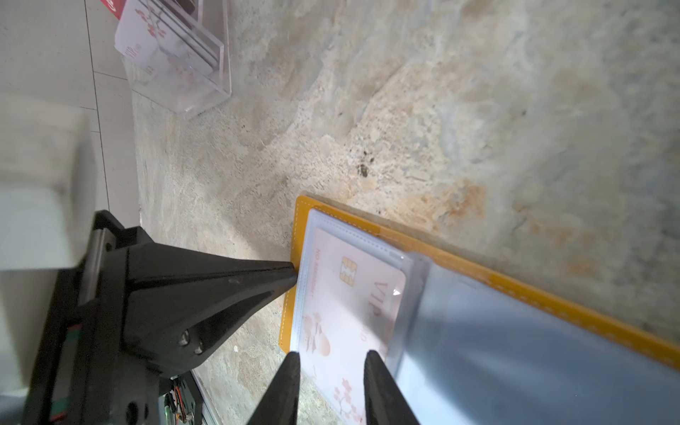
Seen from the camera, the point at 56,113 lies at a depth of 6.2 cm.
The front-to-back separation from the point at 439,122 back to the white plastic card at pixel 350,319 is 2.9 cm.
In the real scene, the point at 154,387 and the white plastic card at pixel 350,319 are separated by 9.9 cm, point to point.
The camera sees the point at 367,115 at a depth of 10.8 cm.
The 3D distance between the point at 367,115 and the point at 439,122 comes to 3.3 cm.
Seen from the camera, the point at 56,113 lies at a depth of 6.2 cm.
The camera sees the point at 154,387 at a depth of 11.5 cm.
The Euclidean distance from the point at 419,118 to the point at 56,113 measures 11.1 cm.
